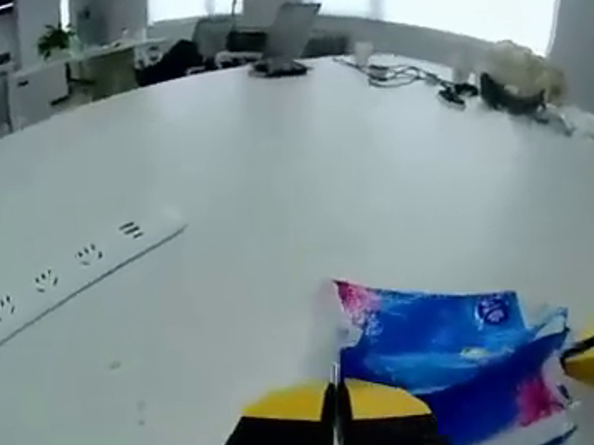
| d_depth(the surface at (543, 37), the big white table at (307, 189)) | 109.1 centimeters |
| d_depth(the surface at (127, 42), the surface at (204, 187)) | 225.6 centimeters |
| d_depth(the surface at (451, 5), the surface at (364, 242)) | 142.1 centimeters |
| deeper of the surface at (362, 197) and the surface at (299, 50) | The surface at (299, 50) |
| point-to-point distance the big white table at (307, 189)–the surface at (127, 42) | 315.1 centimeters |
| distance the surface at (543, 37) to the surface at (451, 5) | 58.5 centimeters |
